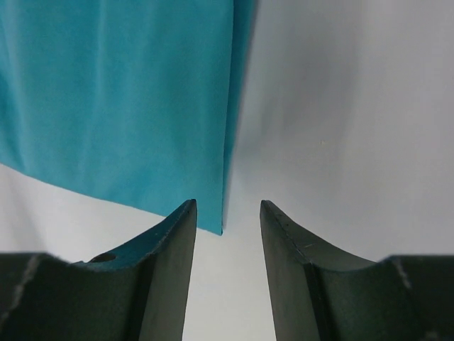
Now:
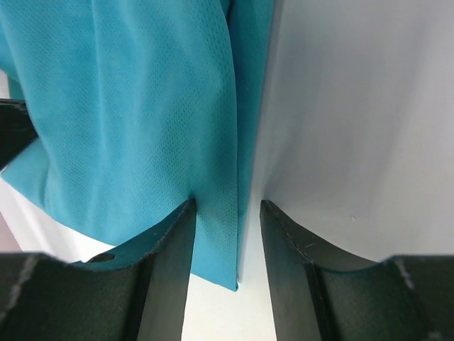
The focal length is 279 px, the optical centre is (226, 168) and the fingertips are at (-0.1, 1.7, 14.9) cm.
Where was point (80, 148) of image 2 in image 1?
[75, 95]
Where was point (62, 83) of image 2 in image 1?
[64, 29]
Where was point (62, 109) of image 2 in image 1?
[61, 56]
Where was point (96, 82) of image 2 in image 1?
[98, 27]
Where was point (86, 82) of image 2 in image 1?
[89, 27]
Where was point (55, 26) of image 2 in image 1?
out of view
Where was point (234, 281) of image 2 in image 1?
[219, 227]
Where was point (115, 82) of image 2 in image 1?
[118, 26]
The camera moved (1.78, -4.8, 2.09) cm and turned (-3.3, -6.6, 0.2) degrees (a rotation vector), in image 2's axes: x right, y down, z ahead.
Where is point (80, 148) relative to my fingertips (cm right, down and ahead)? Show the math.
In image 1: (75, 95)
Lens distortion: small
Without the rotation = (75, 95) rotated by (3.3, 6.6, -0.2) degrees = (112, 82)
Shift in y = 82 − 148 = -66 px
Pixels from centre = 82 − 168 = -86 px
Depth = (focal length × move down − pixels from centre × move ahead) ÷ shift = (279 × (-4.8) − (-86) × 2.09) ÷ (-66) = (-1339.2 − (-179.74)) ÷ (-66) = -1159.46 ÷ (-66) = 17.6 cm
Right of the camera = (x − centre x) × depth ÷ focal length = (80 − 226) × 17.6 ÷ 279 = -9.2 cm
Down from the camera = (y − centre y) × depth ÷ focal length = (148 − 168) × 17.6 ÷ 279 = -1.3 cm
Offset = (right, down, depth) − fingertips = (-9.2, -1.3, 17.6) − (-0.1, 1.7, 14.9) = (-9.1, -3.0, 2.7) cm
If I closed now, would that point be between the fingertips? no
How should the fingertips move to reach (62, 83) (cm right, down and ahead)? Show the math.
In image 1: (64, 29)
Lens distortion: small
Without the rotation = (64, 29) rotated by (3.3, 6.6, -0.2) degrees = (100, 18)
Shift in y = 18 − 83 = -65 px
Pixels from centre = 18 − 168 = -150 px
Depth = (focal length × move down − pixels from centre × move ahead) ÷ shift = (279 × (-4.8) − (-150) × 2.09) ÷ (-65) = (-1339.2 − (-313.5)) ÷ (-65) = -1025.7 ÷ (-65) = 15.8 cm
Right of the camera = (x − centre x) × depth ÷ focal length = (62 − 226) × 15.8 ÷ 279 = -9.3 cm
Down from the camera = (y − centre y) × depth ÷ focal length = (83 − 168) × 15.8 ÷ 279 = -4.8 cm
Offset = (right, down, depth) − fingertips = (-9.3, -4.8, 15.8) − (-0.1, 1.7, 14.9) = (-9.2, -6.5, 0.9) cm
If I closed now, would that point be between the fingertips? no
